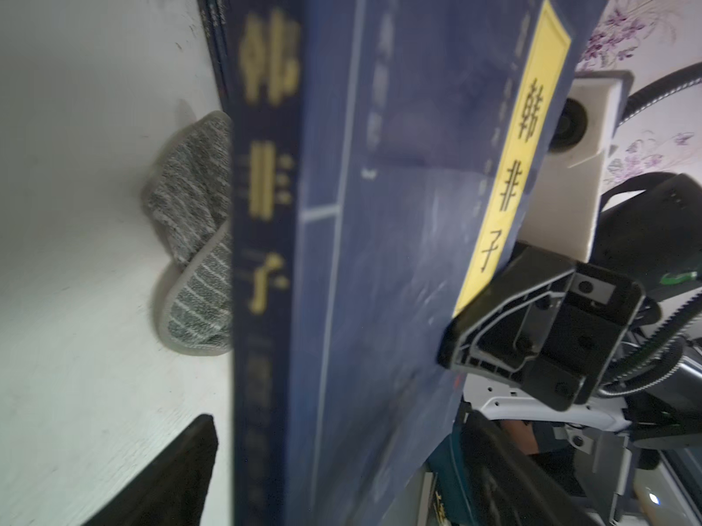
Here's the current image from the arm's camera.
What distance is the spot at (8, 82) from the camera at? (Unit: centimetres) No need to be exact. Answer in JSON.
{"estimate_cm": 17}
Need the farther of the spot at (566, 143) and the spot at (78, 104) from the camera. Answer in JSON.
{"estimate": "spot at (78, 104)"}
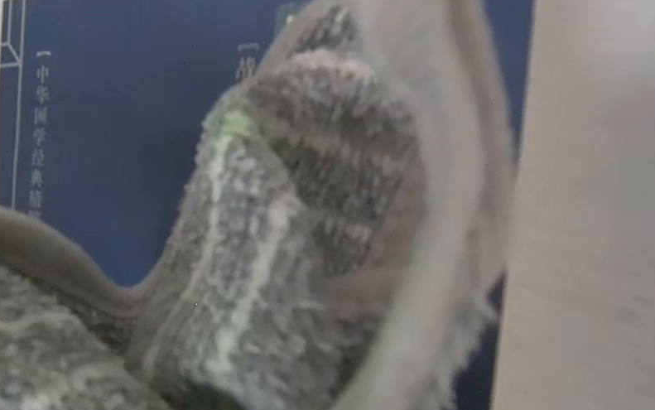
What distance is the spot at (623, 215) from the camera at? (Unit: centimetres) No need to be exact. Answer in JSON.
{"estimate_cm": 12}
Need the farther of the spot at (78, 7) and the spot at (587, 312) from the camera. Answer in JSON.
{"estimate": "spot at (78, 7)"}
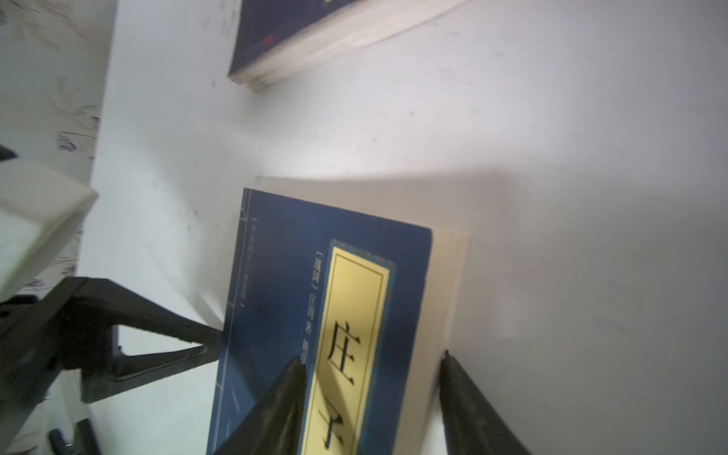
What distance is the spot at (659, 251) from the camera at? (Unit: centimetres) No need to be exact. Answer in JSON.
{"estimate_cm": 7}
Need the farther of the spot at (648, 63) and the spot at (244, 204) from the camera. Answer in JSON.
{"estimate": "spot at (244, 204)"}
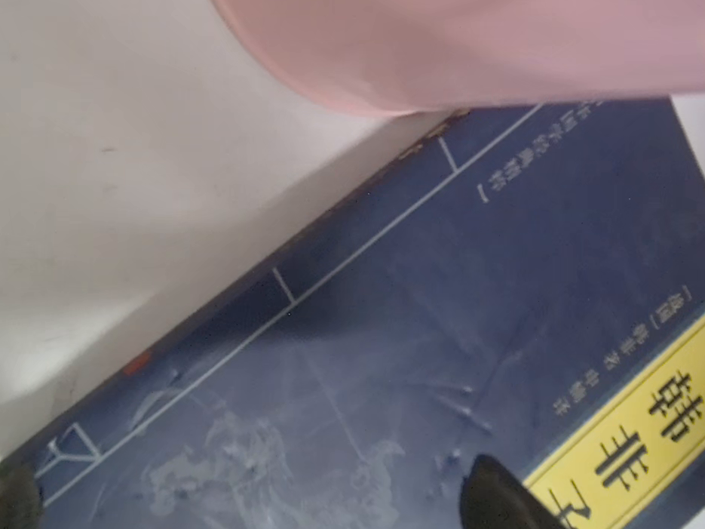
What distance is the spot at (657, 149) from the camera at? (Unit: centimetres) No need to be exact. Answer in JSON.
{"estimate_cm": 16}
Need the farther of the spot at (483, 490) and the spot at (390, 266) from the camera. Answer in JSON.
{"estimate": "spot at (390, 266)"}
